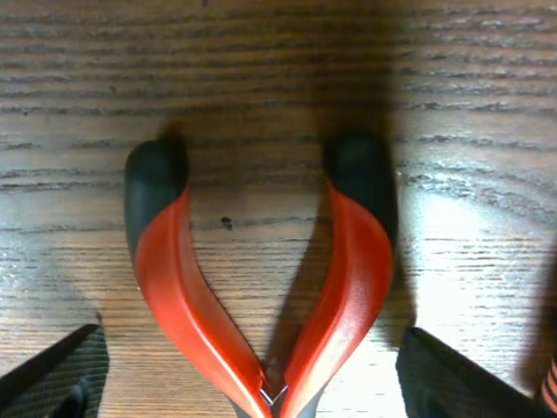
(1) In this picture, how far from the camera is the red pliers near (168, 267) (cm)?
Solution: 7.0 centimeters
(2) the camera and pixel (76, 381) more than 10 centimeters apart?
Solution: No
(3) Find the depth of pixel (298, 357). Use cm.
Solution: 9.1 centimeters
(4) Report the depth value at pixel (71, 203). Use cm.
Solution: 7.6 centimeters
(5) How far does pixel (19, 158) lie from the point of view of this shot (cm)?
Solution: 7.1 centimeters
(6) Pixel (4, 325) or pixel (521, 27): which one is farther away from the camera?
Solution: Pixel (4, 325)
